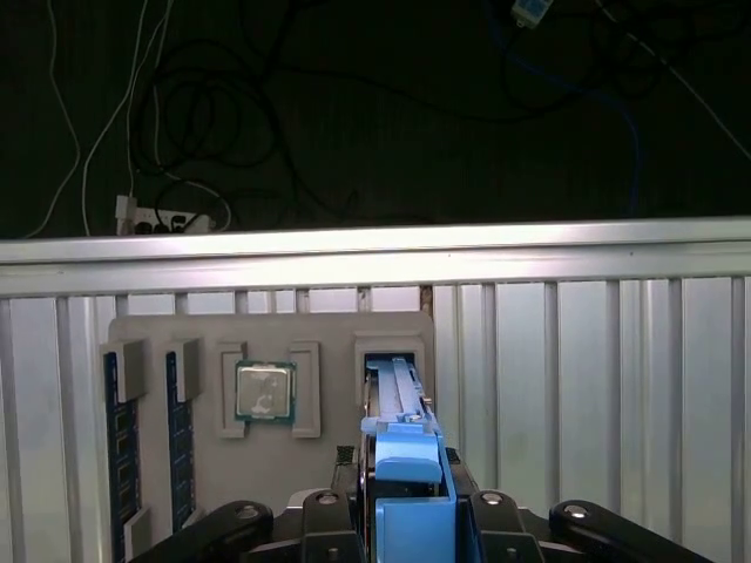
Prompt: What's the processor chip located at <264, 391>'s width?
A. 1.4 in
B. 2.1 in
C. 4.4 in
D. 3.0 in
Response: A

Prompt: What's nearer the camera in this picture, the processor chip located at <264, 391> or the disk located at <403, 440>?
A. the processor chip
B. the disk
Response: B

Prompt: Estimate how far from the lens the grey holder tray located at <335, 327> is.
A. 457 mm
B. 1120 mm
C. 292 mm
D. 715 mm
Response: C

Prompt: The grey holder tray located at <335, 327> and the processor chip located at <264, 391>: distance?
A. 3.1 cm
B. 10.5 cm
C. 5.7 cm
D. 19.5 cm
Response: C

